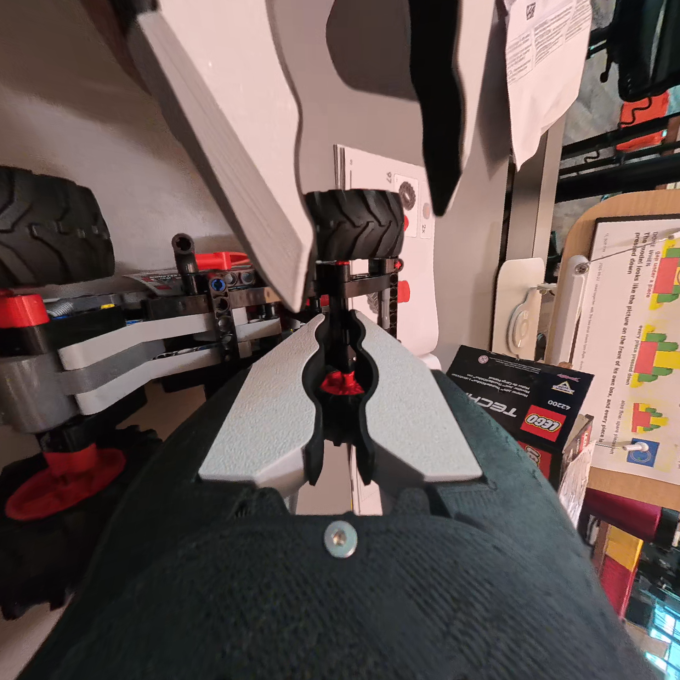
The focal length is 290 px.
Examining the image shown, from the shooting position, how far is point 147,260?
0.17 m

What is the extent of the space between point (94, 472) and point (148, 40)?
0.371ft

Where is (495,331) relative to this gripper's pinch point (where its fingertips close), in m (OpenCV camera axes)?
(0.235, 0.002, 0.279)

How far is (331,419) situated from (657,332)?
1.249 ft

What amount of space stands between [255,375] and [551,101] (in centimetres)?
47.2

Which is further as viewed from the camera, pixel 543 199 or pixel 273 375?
pixel 543 199

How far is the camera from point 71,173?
0.464 feet

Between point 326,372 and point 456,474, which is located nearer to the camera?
point 456,474

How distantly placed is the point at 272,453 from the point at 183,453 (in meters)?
0.02

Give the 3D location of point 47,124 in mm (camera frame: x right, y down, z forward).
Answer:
(-137, -101, 134)

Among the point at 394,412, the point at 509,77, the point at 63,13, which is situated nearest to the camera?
the point at 394,412

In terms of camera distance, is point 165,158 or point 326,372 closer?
point 326,372

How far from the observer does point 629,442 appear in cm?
33.1

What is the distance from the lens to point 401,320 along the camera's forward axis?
296 mm

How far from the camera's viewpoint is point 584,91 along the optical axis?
2188mm

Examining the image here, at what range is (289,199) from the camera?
0.215 ft

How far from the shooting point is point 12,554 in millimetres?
74

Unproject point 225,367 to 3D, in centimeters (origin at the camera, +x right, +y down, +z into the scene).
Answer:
(-5.2, 1.2, 12.9)

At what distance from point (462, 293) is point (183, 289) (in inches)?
13.13

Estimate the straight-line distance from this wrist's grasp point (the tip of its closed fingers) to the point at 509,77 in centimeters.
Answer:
33.1

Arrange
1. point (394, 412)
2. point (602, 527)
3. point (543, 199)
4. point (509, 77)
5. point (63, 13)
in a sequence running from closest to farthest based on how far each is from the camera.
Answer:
1. point (394, 412)
2. point (63, 13)
3. point (509, 77)
4. point (543, 199)
5. point (602, 527)

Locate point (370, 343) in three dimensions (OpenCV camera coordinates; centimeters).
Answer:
(1.2, 0.1, 10.8)

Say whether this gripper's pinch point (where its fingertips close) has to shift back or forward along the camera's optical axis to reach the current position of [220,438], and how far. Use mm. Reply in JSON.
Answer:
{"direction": "back", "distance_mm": 81}

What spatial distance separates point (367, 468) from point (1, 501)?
4.35 inches

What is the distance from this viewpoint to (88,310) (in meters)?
0.10

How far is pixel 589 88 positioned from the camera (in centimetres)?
223.5

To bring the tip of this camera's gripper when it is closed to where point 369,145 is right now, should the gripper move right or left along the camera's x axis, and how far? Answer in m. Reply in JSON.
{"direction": "right", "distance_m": 0.025}
